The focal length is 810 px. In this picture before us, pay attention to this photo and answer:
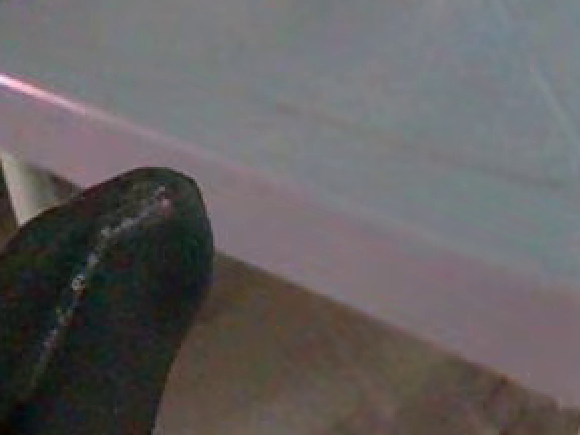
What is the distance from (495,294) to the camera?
7.31 inches

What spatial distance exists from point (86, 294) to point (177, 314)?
0.083 ft

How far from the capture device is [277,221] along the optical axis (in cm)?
22.8

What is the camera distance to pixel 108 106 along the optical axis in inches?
11.24

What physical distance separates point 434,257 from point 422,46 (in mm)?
131

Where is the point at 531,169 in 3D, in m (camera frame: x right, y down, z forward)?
(0.068, -0.013, 0.220)

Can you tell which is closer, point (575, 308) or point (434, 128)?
point (575, 308)

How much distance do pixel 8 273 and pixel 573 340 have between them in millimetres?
135

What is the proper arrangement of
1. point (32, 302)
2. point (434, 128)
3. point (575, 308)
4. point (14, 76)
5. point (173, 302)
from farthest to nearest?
point (14, 76), point (434, 128), point (575, 308), point (173, 302), point (32, 302)

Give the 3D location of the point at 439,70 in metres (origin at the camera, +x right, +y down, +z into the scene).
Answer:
(0.054, -0.053, 0.282)

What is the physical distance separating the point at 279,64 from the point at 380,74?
42mm

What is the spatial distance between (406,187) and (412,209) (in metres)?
0.011

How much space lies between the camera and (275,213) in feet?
0.746

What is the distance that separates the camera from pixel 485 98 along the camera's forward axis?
0.260 meters

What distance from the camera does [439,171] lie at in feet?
0.740

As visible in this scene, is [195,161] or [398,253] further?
[195,161]

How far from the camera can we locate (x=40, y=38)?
355 millimetres

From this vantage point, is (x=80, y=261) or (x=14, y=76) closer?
(x=80, y=261)

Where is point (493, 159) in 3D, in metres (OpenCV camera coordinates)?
(0.059, -0.017, 0.227)

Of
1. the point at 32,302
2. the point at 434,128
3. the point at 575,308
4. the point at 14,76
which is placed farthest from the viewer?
the point at 14,76

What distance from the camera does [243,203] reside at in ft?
0.772

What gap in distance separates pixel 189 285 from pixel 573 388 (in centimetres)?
11.4

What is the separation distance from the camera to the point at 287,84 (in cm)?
28.7
